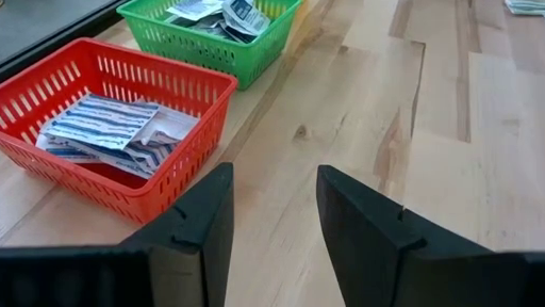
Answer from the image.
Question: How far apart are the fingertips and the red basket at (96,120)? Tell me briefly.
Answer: About 18.1 cm from the red basket at (96,120).

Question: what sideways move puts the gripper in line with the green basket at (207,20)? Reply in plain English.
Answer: 5.0 cm to the left to line up with the green basket at (207,20).

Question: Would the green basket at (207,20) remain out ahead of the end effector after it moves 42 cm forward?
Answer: No.

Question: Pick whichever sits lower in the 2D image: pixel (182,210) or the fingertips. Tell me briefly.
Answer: In the 2D image, pixel (182,210) appears lower than the fingertips.

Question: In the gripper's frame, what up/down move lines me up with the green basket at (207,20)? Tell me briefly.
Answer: The gripper should go 3.0 cm up.

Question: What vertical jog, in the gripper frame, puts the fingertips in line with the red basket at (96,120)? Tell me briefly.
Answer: Go 3.0 cm down.

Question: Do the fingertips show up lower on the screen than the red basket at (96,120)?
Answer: Yes.

